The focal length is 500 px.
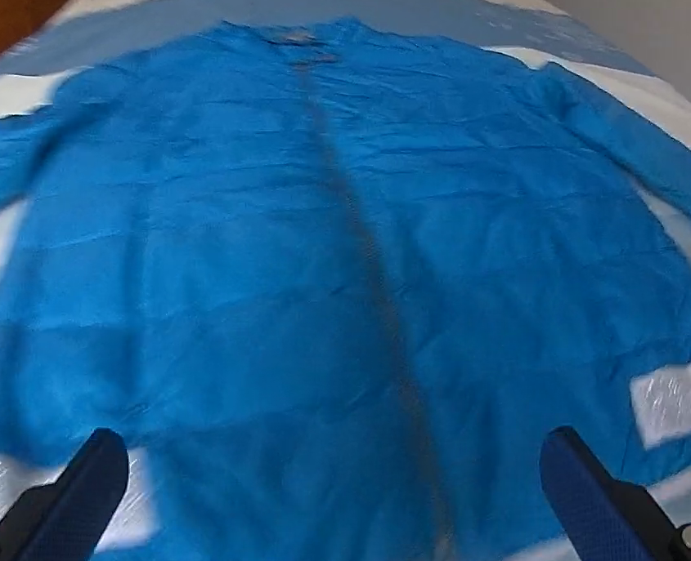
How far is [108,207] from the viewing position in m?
0.293

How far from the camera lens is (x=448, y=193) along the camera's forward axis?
12.62 inches

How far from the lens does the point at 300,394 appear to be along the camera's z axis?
210 millimetres

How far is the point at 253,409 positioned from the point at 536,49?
643mm

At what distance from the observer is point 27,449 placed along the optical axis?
0.589ft

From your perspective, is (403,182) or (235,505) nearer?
(235,505)

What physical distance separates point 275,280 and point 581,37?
76.3 centimetres

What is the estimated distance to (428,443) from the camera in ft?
0.673

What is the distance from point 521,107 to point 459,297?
266 millimetres

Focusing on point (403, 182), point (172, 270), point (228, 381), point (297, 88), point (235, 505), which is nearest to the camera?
point (235, 505)

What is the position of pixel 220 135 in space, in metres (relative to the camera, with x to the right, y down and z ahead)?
(-0.094, -0.111, 0.365)

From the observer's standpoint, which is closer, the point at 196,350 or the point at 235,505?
the point at 235,505

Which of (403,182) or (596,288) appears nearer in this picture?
(596,288)

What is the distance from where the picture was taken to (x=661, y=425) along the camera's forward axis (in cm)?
21.7

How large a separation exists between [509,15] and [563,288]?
2.194ft

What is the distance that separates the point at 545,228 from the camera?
0.304 m

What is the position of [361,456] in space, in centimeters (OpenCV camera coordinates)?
(0.6, 7.1, 19.6)

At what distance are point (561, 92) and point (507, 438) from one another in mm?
370

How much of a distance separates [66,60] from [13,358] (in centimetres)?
47.8

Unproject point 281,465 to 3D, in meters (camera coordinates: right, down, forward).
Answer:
(-0.025, 0.073, 0.189)

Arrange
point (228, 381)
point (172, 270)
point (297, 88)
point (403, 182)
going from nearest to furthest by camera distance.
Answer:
point (228, 381) < point (172, 270) < point (403, 182) < point (297, 88)

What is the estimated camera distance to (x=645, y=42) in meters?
1.179

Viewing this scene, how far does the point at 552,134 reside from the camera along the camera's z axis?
15.70 inches
